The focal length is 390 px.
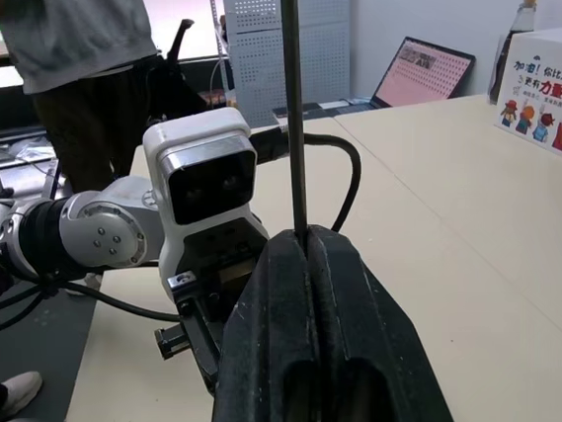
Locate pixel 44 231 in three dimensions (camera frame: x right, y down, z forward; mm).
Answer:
(-177, 16, 282)

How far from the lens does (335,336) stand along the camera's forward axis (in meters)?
0.06

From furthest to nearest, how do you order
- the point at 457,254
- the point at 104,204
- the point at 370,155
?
the point at 370,155
the point at 457,254
the point at 104,204

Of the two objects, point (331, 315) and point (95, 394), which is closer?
point (331, 315)

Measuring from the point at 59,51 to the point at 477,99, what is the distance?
1124mm

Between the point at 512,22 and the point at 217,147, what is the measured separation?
0.90 meters

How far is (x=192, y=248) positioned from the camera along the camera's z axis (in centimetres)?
21.0

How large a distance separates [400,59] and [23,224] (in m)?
1.18

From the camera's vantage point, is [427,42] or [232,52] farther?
[232,52]

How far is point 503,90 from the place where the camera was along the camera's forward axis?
2.217ft

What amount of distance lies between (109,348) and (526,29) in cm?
86.1

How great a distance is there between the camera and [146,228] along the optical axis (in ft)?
0.91

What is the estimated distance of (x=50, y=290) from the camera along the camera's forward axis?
1.039ft

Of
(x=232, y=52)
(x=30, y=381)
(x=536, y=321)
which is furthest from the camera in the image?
(x=232, y=52)

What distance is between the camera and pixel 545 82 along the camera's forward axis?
59.8cm

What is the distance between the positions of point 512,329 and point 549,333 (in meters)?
0.03

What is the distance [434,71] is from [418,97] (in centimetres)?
7.6

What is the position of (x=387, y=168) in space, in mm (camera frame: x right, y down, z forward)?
(163, -66, 601)

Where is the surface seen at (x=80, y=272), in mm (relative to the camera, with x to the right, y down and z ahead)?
(-160, 49, 302)

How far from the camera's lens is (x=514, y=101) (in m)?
0.66

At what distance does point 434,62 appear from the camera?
3.455ft

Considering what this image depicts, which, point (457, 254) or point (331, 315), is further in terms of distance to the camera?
point (457, 254)

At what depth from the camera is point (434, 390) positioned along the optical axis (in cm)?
5.9
